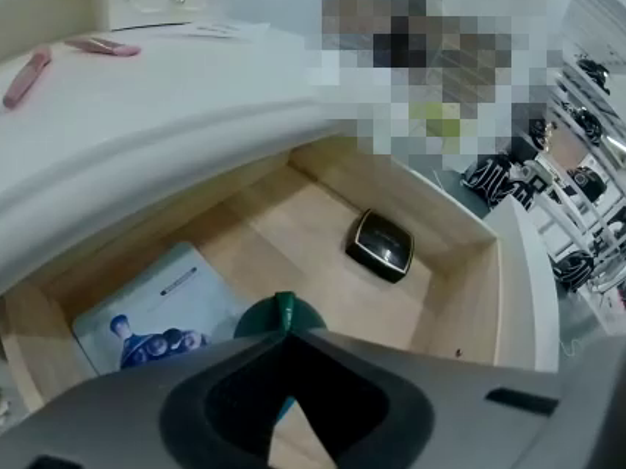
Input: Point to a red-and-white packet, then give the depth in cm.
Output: There isn't a red-and-white packet in this view.
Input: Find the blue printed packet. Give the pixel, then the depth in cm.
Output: [149, 315], 14.1 cm
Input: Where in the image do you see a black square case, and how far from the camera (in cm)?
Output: [379, 246], 21.4 cm
